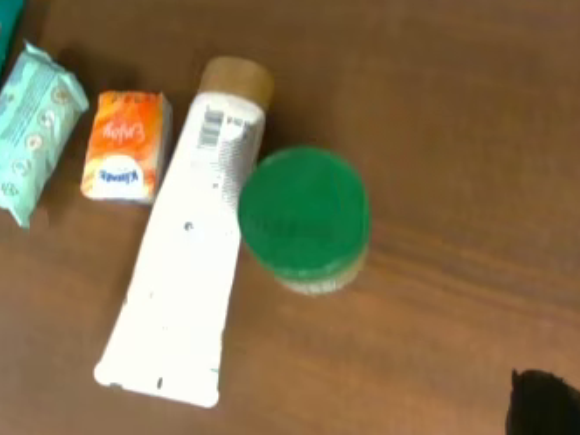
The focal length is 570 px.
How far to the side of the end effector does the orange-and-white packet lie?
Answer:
2.4 inches to the left
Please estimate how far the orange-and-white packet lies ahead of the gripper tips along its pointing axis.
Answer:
around 11.3 inches
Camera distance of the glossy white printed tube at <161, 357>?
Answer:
around 13.4 inches
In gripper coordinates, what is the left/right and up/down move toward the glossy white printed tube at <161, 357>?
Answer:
1.3 inches to the left, 6.3 inches down
